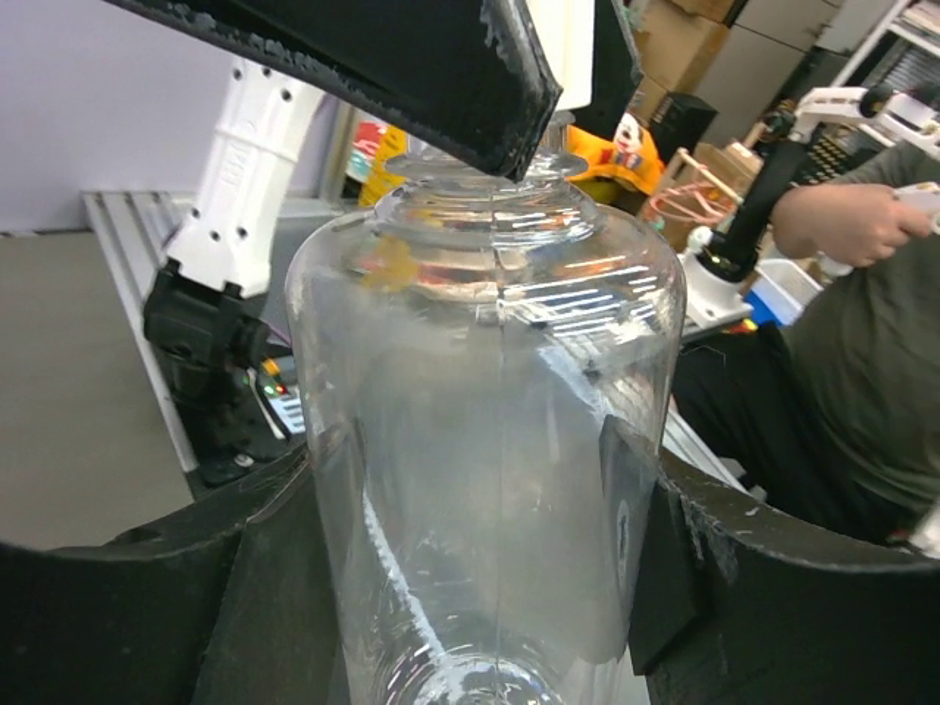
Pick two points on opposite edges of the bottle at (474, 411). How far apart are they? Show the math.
True span ≈ 5.7 cm
Edge pixels: (306, 411), (666, 411)
Span in pixels = 666 - 306 = 360 px
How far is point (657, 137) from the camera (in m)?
3.127
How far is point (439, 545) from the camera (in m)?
0.088
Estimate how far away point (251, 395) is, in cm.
54.9
